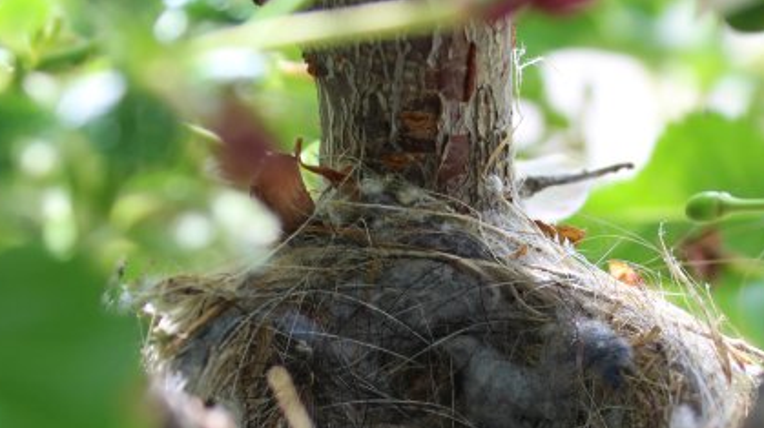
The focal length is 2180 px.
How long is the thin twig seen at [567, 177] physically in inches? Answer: approximately 0.8 inches
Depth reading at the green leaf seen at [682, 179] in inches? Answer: approximately 15.1 inches
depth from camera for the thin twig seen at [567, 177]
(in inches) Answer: approximately 14.3 inches
